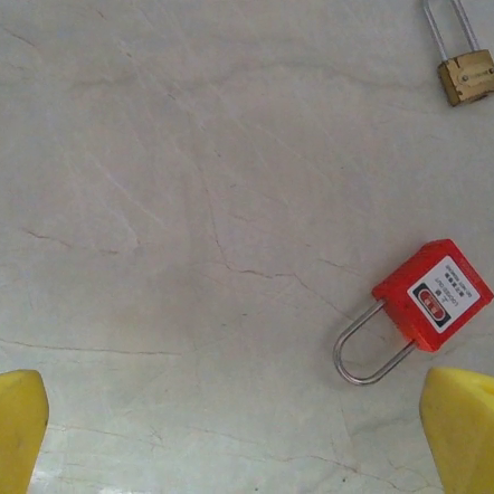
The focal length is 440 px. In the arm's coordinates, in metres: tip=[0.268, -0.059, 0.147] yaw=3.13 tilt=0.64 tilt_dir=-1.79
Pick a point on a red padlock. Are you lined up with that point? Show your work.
Red padlock: pixel (434, 296)
Going straight down, the gripper lands at: (192, 341)
Offset right in the image ≈ 0.118 m
Offset up in the image ≈ 0.021 m
Image right, in the arm's axes = (cos(yaw), sin(yaw)) = (cos(3.13), sin(3.13)) = (-1.000, 0.012)
Image up, in the arm's axes = (-sin(yaw), cos(yaw)) = (-0.012, -1.000)
Move = offset right × image right + offset up × image up = 0.118 × (-1.000, 0.012) + 0.021 × (-0.012, -1.000) = (-0.118, -0.020) m
New position = tip + move = (0.268, -0.059) + (-0.118, -0.020) = (0.150, -0.079) m
Length of the move = √((-0.118)² + (-0.020)²) = 0.120 m
Lined up (within 0.02 m)? 0.120 ≥ 0.02, so no
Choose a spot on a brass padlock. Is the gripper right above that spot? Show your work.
Brass padlock: pixel (469, 75)
Going straight down, the gripper lands at: (192, 341)
Offset right in the image ≈ 0.152 m
Offset up in the image ≈ 0.144 m
Image right, in the arm's axes = (cos(yaw), sin(yaw)) = (cos(3.13), sin(3.13)) = (-1.000, 0.012)
Image up, in the arm's axes = (-sin(yaw), cos(yaw)) = (-0.012, -1.000)
Move = offset right × image right + offset up × image up = 0.152 × (-1.000, 0.012) + 0.144 × (-0.012, -1.000) = (-0.154, -0.142) m
New position = tip + move = (0.268, -0.059) + (-0.154, -0.142) = (0.114, -0.201) m
Length of the move = √((-0.154)² + (-0.142)²) = 0.209 m
Lined up (within 0.02 m)? 0.209 ≥ 0.02, so no
